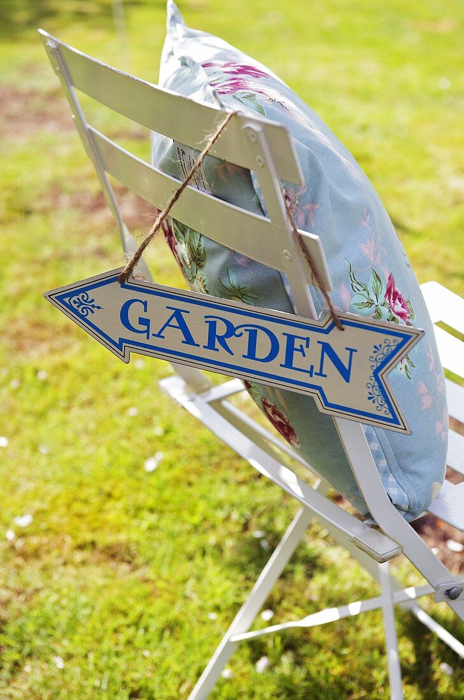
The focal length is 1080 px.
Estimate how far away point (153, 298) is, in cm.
103.1
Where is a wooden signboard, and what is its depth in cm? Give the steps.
Location: (248, 343)
Edges: (47, 293), (386, 375)
Span in pixels = √((386 - 47)² + (375 - 293)²) = 349 px
True span ≈ 33.0 cm
Distance = focal length × true span / span in pixels = 1080 × 33.0 / 349 = 102.1 cm
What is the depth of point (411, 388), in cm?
111.4
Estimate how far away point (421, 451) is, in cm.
112.8
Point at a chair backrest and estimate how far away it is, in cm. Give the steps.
Location: (192, 131)
Edges: (39, 32), (329, 275)
Span in pixels = √((329 - 39)² + (275 - 32)²) = 378 px
True span ≈ 34.9 cm
Distance = focal length × true span / span in pixels = 1080 × 34.9 / 378 = 99.7 cm
